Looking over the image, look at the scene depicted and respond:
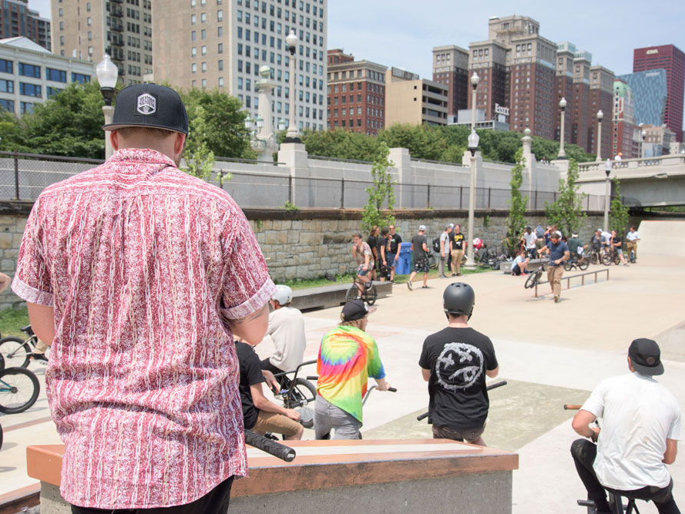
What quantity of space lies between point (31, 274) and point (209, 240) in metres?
0.50

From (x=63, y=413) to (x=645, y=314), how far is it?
600 inches

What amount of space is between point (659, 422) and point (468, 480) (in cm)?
121

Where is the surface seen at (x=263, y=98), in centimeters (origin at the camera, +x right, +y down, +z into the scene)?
(-485, -969, 3717)

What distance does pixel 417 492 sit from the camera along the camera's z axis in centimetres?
329

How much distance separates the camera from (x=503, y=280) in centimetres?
2177

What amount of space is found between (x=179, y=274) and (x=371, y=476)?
184 cm

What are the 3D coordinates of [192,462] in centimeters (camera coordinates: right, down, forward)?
(-38, 52, 154)

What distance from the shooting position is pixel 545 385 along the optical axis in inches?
342

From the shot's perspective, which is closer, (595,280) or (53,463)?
(53,463)

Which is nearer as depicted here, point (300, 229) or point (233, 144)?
point (300, 229)

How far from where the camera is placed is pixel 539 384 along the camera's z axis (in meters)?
8.72

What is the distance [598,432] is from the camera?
156 inches

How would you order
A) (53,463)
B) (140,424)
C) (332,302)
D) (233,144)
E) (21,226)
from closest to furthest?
(140,424)
(53,463)
(21,226)
(332,302)
(233,144)

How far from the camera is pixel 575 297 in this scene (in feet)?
57.8

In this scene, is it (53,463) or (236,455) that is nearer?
(236,455)

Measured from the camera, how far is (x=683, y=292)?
18897mm

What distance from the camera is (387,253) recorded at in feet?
67.4

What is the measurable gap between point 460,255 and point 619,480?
767 inches

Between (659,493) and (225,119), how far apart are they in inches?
2578

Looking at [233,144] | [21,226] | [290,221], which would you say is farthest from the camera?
[233,144]

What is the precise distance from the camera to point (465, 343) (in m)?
4.30

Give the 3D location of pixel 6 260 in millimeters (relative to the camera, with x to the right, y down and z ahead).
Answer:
(-7087, 65, 12887)
